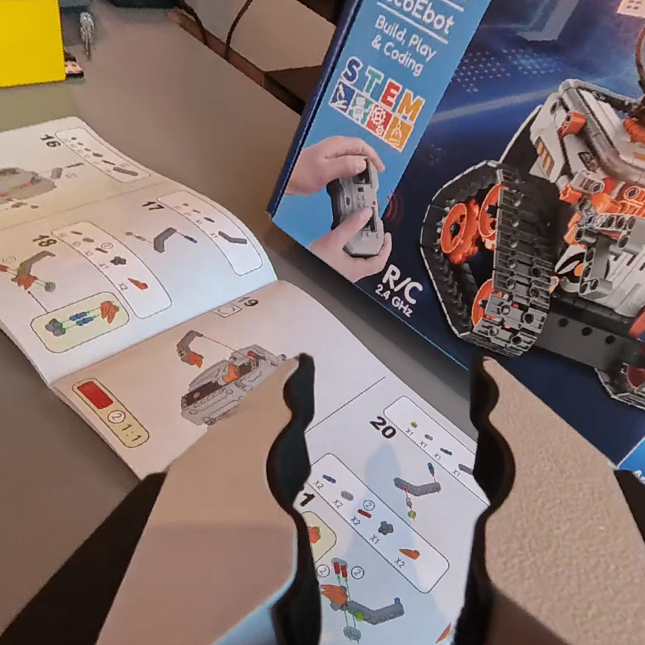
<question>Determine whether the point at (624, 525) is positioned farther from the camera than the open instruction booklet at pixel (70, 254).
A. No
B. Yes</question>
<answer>A</answer>
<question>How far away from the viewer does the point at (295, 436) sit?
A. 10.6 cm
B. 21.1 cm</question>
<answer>A</answer>
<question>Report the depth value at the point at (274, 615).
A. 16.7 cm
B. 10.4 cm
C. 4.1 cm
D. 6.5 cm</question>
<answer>D</answer>
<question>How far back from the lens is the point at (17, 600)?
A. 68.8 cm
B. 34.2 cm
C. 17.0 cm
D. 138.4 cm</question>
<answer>C</answer>
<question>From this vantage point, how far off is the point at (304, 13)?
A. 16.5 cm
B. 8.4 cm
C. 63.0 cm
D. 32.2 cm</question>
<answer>C</answer>
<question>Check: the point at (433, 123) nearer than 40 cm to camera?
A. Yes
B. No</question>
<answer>A</answer>
